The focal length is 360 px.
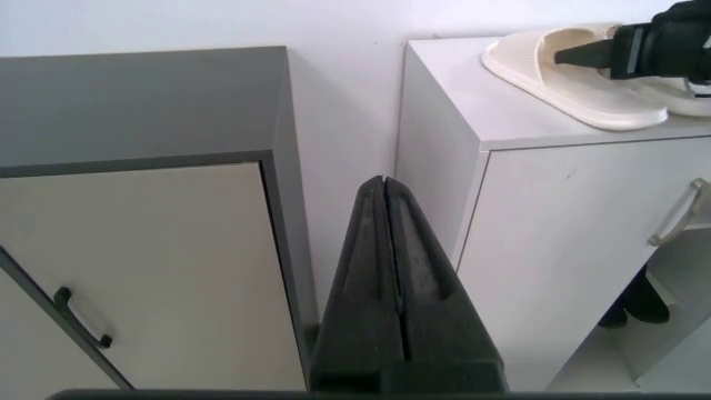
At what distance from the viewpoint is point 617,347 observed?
626 millimetres

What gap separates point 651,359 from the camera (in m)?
0.55

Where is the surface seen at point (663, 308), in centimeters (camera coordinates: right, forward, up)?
(44.3, 51.3, -14.7)

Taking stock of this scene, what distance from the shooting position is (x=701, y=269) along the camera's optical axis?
0.47 meters

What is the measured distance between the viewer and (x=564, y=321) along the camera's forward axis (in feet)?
1.36

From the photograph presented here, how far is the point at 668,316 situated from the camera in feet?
1.67

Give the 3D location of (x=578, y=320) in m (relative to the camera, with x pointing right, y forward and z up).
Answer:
(0.257, 0.412, -0.132)

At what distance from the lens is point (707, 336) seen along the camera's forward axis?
0.47 m

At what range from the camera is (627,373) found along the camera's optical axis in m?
0.60

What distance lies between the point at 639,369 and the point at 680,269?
7.60 inches

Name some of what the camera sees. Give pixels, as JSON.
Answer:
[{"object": "cabinet", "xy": [556, 222]}, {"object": "metal handle", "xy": [688, 216]}]

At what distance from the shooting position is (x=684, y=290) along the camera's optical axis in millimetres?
490
